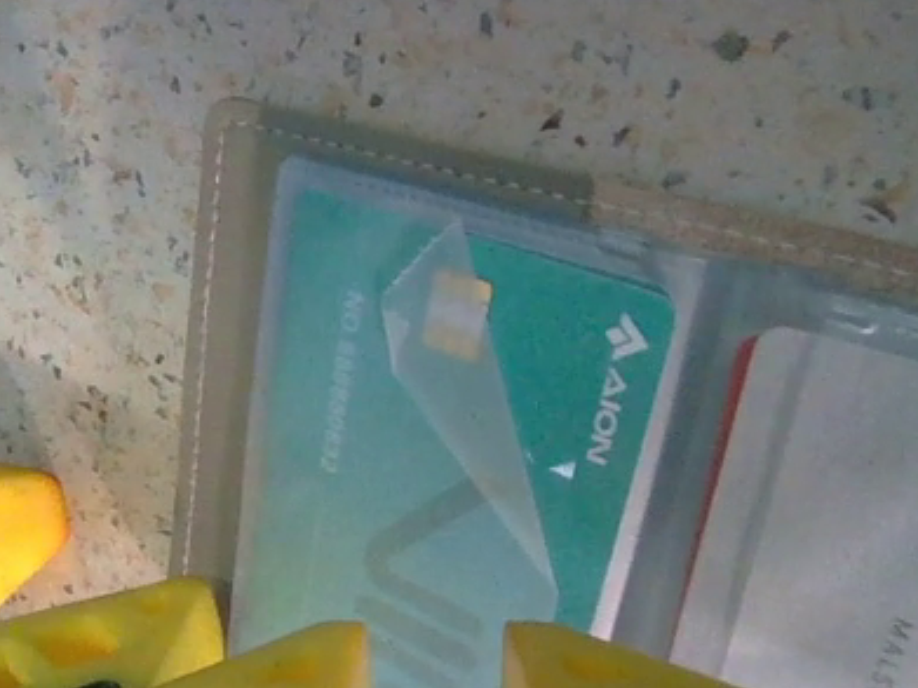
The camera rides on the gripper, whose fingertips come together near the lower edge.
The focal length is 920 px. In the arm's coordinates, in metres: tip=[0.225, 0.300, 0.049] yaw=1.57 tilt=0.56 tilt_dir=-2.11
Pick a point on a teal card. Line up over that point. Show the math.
Teal card: at (456, 386)
Going straight down, the gripper lands at: (542, 559)
Gap right in the image: about -0.013 m
Gap up in the image: about 0.022 m
Image right, in the arm's axes = (cos(yaw), sin(yaw)) = (cos(1.57), sin(1.57)) = (0.001, 1.000)
Image up, in the arm's axes = (-sin(yaw), cos(yaw)) = (-1.000, 0.001)
Move = gap right * image right + gap up * image up = -0.013 * (0.001, 1.000) + 0.022 * (-1.000, 0.001) = (-0.022, -0.013) m
New position = tip + move = (0.225, 0.300) + (-0.022, -0.013) = (0.203, 0.287) m
Distance to move = sqrt((-0.022)^2 + (-0.013)^2) = 0.026 m
Lined up before moving (within 0.02 m)? 0.026 >= 0.02, so no
